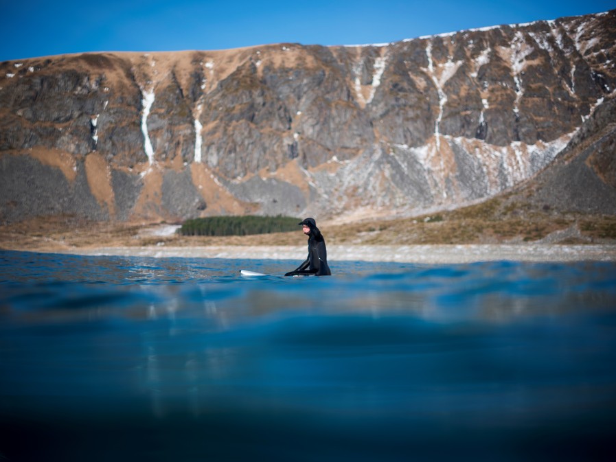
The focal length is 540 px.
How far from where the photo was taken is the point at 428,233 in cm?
5723

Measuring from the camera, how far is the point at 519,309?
12766 millimetres

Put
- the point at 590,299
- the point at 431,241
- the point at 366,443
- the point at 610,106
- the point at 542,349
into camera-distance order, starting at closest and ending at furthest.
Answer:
the point at 366,443 → the point at 542,349 → the point at 590,299 → the point at 431,241 → the point at 610,106

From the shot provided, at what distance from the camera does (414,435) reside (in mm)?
5463

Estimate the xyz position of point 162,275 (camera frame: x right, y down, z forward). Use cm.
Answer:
(-649, 199, 2378)

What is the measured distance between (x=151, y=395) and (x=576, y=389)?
5.19m

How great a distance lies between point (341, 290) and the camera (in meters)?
17.3

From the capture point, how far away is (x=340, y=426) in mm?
5680

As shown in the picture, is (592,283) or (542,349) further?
(592,283)

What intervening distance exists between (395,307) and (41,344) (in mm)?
7989

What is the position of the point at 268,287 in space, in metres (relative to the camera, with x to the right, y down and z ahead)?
(-1.37, 1.94, 18.42)

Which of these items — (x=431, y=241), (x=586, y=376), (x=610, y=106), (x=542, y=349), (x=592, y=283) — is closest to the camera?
(x=586, y=376)

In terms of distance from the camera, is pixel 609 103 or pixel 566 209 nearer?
pixel 566 209

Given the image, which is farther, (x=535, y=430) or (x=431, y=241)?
(x=431, y=241)

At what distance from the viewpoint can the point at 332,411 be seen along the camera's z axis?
6.07 metres

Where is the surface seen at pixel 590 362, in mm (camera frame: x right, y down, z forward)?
(4046, 1891, 7730)

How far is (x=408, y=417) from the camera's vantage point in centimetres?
587

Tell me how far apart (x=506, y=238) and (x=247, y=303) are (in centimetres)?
4119

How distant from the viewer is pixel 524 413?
19.2 ft

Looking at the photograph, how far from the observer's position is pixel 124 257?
49326mm

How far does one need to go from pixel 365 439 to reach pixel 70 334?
6680 millimetres

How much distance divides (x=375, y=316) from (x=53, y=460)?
26.3 feet

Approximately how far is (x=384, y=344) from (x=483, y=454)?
4.05 meters
